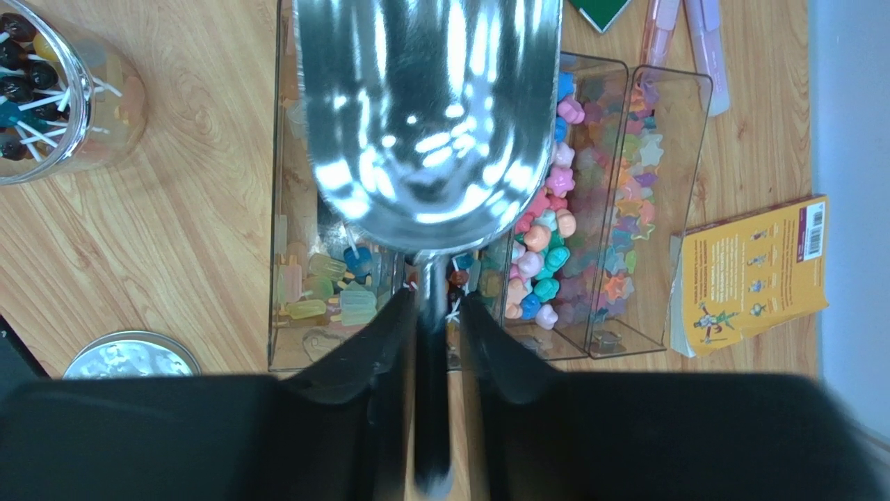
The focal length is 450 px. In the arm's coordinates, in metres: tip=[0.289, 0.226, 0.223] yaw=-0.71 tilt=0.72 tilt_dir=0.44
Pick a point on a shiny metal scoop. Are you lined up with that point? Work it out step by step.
Shiny metal scoop: pixel (427, 115)
Going straight down, the gripper lands at: (348, 211)
Offset right in the picture ≈ -0.008 m (as if seen from straight overhead; perspective puts the point's pixel right of the landing spot)
Offset up in the picture ≈ 0.058 m
Picture right, in the arm's axes = (cos(yaw), sin(yaw)) = (cos(-0.71), sin(-0.71)) = (0.758, -0.652)
Picture up, in the arm's axes = (-sin(yaw), cos(yaw)) = (0.652, 0.758)
Move = offset right × picture right + offset up × picture up = -0.008 × (0.758, -0.652) + 0.058 × (0.652, 0.758) = (0.032, 0.049) m
Target = tip + move = (0.289, 0.226) + (0.032, 0.049) = (0.321, 0.275) m
Length of the move = √(0.032² + 0.049²) = 0.059 m
Lined up (within 0.02 m)? 0.059 ≥ 0.02, so no
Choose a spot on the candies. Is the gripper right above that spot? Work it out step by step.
Candies: pixel (538, 241)
Going straight down, the gripper lands at: (348, 211)
Offset right in the picture ≈ 0.145 m
Offset up in the picture ≈ -0.028 m
Picture right, in the arm's axes = (cos(yaw), sin(yaw)) = (cos(-0.71), sin(-0.71)) = (0.758, -0.652)
Picture up, in the arm's axes = (-sin(yaw), cos(yaw)) = (0.652, 0.758)
Move = offset right × picture right + offset up × picture up = 0.145 × (0.758, -0.652) + (-0.028) × (0.652, 0.758) = (0.092, -0.116) m
Target = tip + move = (0.289, 0.226) + (0.092, -0.116) = (0.381, 0.110) m
Length of the move = √(0.092² + (-0.116)²) = 0.148 m
Lined up (within 0.02 m)? 0.148 ≥ 0.02, so no
